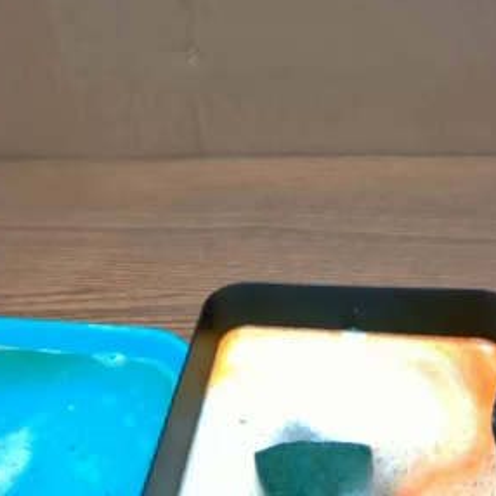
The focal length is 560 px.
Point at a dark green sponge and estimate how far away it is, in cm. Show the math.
Position in the image: (311, 467)
Edges: (255, 468), (372, 468)
Span in the image = 372 - 255 = 117 px
Physical span ≈ 5.1 cm
Distance = focal length · physical span / span in the image = 560 · 5.1 / 117 = 24.4 cm
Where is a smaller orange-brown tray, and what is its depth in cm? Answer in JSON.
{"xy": [366, 306], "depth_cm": 35.0}
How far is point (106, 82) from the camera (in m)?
0.638
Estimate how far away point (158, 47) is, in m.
0.608
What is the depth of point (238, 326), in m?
0.363
